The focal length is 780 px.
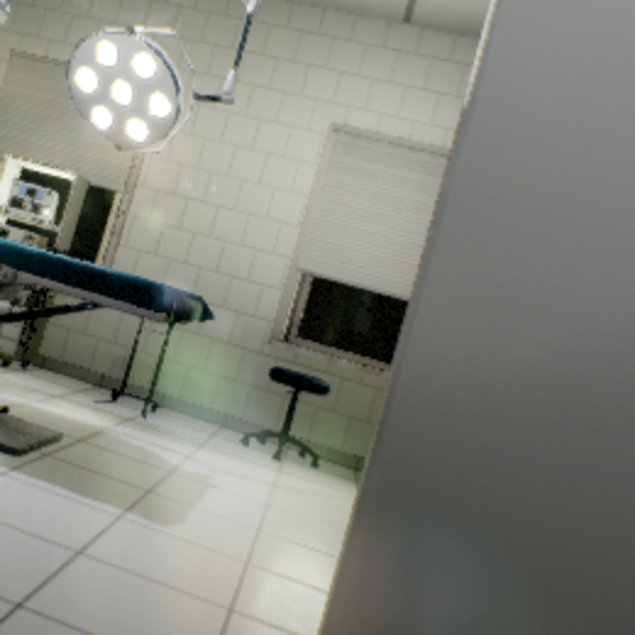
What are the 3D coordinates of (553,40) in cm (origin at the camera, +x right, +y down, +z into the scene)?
(24, -30, 88)

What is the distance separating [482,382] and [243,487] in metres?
3.42

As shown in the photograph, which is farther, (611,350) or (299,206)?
(299,206)

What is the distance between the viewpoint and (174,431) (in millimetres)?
5114

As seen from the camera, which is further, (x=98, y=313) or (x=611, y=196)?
(x=98, y=313)

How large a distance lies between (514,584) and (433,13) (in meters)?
5.42

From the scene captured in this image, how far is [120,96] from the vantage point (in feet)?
12.2

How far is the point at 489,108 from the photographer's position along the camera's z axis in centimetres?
88

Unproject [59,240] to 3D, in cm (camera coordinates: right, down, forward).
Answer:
(-191, -57, 548)

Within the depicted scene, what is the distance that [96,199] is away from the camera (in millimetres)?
6109

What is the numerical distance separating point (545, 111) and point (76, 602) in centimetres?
180

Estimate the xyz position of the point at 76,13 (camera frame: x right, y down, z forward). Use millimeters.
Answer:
(-1983, -2518, 6012)

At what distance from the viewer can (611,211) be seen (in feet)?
2.89

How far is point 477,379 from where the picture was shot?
878 mm

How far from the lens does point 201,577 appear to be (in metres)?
2.62

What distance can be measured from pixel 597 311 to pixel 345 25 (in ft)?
18.4

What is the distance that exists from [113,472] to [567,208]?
304 centimetres

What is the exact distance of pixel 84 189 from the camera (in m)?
5.68

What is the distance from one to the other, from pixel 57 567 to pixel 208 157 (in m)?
4.22

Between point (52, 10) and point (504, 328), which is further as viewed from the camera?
point (52, 10)

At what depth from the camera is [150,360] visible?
5957mm
